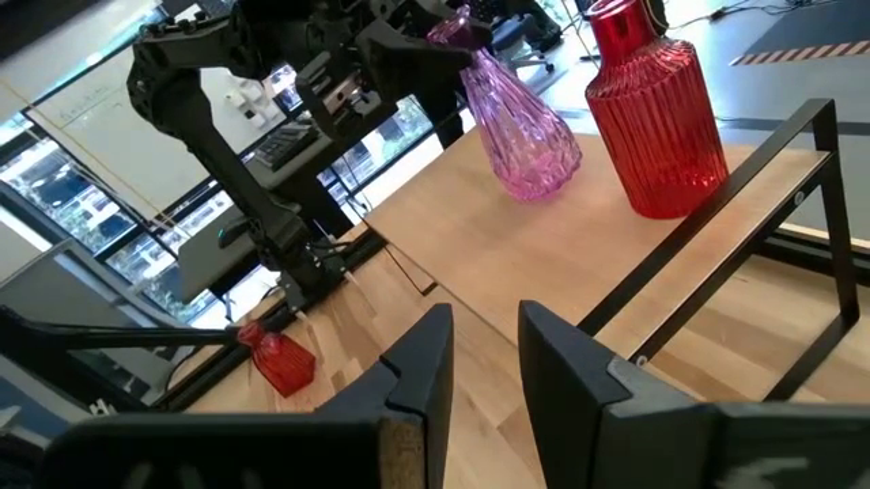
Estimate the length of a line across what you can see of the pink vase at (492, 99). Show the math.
Physical size ≈ 15.1 cm
Edges: (437, 25), (559, 188)
Size in the image = √((559 - 437)² + (188 - 25)²) = 204 px
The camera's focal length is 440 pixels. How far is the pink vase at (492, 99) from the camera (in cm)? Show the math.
Distance = focal length × physical size / size in the image = 440 × 15.1 / 204 = 32.6 cm
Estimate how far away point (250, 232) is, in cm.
71.8
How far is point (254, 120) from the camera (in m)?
2.908
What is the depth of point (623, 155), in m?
0.258
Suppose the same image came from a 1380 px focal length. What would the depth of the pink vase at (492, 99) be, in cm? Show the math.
Distance = focal length × physical size / size in the image = 1380 × 15.1 / 204 = 102.1 cm
